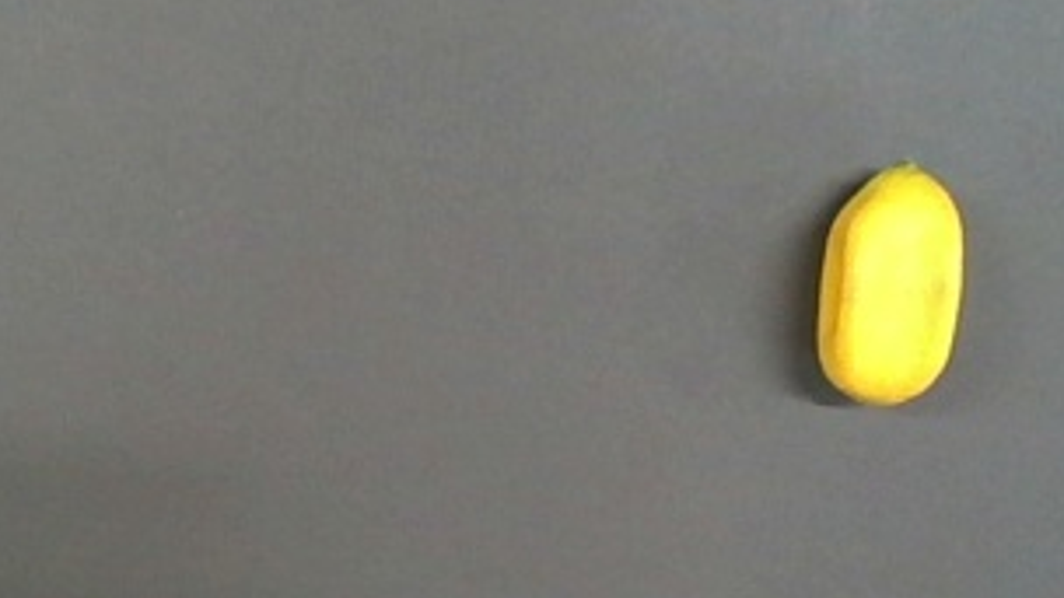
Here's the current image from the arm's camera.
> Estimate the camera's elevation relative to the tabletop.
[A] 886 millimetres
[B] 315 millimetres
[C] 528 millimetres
[C]
